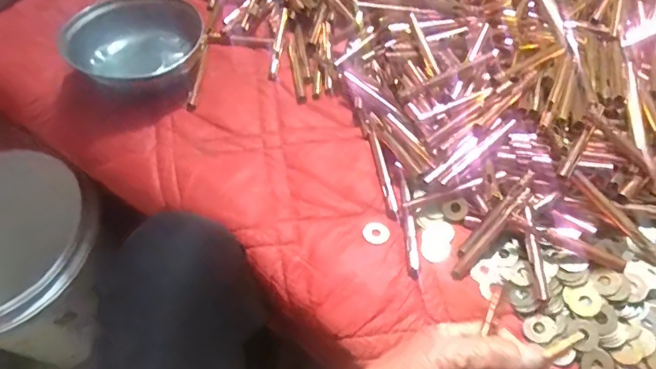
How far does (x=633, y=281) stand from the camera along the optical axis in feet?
1.162

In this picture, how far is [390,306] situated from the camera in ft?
1.219

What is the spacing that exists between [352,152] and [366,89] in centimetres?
6.5

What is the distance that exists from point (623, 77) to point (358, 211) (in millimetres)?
267

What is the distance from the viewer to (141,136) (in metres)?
0.474

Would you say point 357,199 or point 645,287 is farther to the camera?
point 357,199

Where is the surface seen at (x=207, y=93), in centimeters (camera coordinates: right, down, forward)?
(-12.7, -9.6, 50.2)

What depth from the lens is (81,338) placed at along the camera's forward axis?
71.7 centimetres

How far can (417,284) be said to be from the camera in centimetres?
38.1

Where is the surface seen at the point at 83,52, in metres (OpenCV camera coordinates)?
(-0.254, -0.137, 0.497)

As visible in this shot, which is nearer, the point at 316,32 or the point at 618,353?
the point at 618,353

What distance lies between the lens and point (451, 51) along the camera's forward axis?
44.9 centimetres

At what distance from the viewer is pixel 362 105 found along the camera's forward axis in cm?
47.1

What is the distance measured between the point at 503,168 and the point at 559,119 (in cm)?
6.0

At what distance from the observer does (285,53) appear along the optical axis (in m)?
0.521

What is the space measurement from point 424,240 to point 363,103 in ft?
0.494

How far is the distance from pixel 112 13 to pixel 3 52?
9.69 inches

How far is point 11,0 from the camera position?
0.595 meters

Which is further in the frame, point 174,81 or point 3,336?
point 3,336

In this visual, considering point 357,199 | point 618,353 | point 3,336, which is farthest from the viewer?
point 3,336

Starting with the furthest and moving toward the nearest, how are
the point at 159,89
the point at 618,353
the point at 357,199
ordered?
the point at 159,89
the point at 357,199
the point at 618,353

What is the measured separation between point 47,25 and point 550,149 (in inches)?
26.34

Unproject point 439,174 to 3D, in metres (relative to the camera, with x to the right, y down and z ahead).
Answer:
(0.093, -0.008, 0.396)
